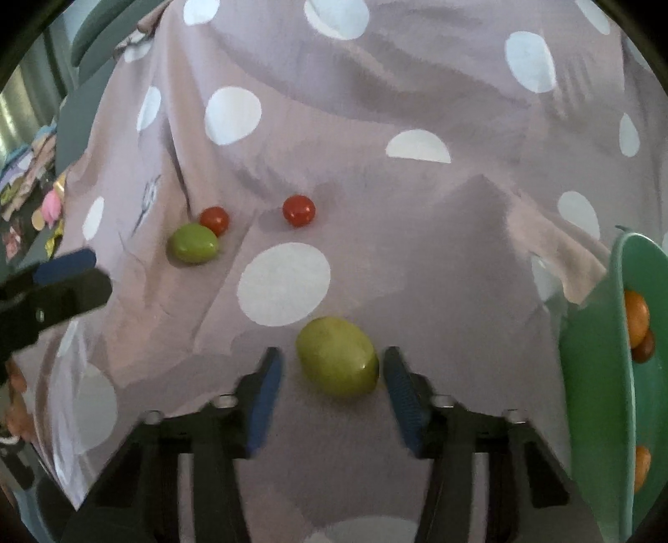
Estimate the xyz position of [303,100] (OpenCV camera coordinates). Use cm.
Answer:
(-3.1, -19.3, 21.5)

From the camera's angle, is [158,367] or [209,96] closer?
[158,367]

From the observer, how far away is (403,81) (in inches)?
7.16

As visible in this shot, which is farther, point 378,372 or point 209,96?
point 209,96

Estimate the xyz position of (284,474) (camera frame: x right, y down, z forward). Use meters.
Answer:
(-0.025, 0.094, 0.102)

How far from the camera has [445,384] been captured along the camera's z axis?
0.370 ft

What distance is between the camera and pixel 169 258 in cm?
19.1

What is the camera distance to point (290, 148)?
216 millimetres

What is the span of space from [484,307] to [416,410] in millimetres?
79

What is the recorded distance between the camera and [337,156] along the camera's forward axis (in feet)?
0.705

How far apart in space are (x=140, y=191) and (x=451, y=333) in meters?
0.330

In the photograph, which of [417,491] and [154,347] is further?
[154,347]

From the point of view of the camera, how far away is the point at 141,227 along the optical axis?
0.174m

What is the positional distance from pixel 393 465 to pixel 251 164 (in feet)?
0.830

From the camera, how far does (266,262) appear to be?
0.623 ft

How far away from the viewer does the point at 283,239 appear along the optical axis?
201 mm

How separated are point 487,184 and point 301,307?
17.3 centimetres

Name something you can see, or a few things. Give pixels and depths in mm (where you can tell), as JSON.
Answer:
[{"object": "yellow-green fruit", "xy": [337, 362], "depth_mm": 111}, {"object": "green bowl", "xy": [593, 376]}]
